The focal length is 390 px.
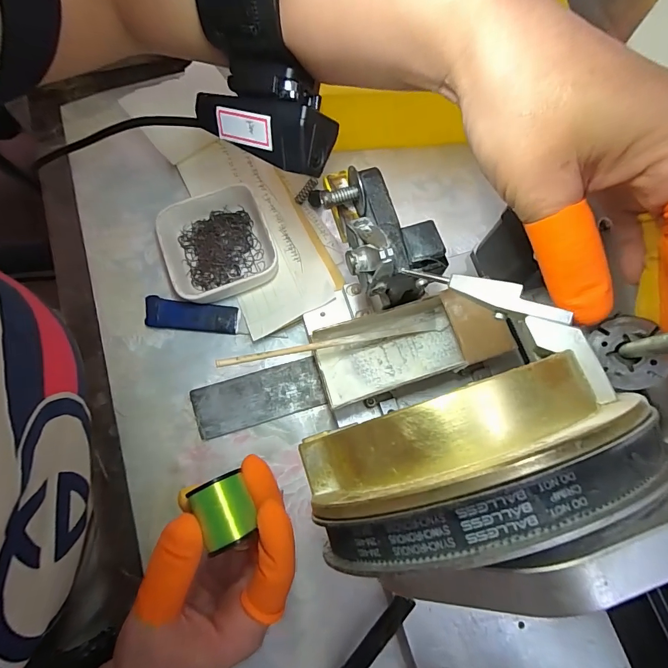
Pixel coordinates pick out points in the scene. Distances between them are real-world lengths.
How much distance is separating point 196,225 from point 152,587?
0.256 metres

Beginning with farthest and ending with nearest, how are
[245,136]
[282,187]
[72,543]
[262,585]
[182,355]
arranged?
[282,187] → [182,355] → [72,543] → [245,136] → [262,585]

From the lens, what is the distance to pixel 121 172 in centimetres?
34.7

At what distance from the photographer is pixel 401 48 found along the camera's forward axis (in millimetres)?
141

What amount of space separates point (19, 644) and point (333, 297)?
0.263 meters

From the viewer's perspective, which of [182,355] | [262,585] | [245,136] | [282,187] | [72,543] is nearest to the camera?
[262,585]

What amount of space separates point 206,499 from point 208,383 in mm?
134

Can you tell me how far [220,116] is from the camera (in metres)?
0.198

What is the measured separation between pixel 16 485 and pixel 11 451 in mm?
17

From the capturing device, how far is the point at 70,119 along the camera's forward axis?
0.367m

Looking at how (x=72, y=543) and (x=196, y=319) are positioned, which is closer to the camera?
(x=72, y=543)

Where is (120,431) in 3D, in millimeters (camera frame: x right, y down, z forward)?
(-158, 72, 292)

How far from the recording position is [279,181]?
1.119 feet

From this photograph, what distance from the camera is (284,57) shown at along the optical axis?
171 mm

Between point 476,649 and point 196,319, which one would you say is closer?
point 476,649

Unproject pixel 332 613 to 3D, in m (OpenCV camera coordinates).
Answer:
(-0.001, 0.186, 0.263)

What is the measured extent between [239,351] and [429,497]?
237mm

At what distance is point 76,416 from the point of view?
25.0cm

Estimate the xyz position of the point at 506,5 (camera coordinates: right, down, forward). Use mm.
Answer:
(52, -100, 119)

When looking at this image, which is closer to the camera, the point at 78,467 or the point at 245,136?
the point at 245,136

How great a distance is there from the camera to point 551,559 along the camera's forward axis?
88mm

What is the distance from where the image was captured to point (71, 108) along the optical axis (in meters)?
0.366

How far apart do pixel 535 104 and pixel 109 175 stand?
13.86 inches
